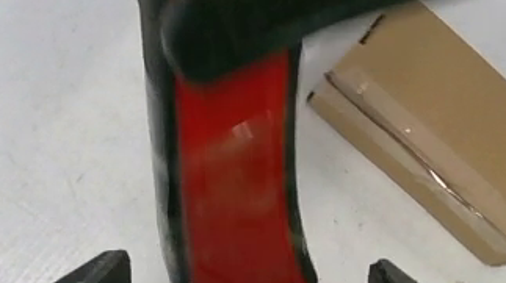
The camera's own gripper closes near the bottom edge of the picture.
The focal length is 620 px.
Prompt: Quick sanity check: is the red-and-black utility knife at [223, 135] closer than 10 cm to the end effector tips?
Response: Yes

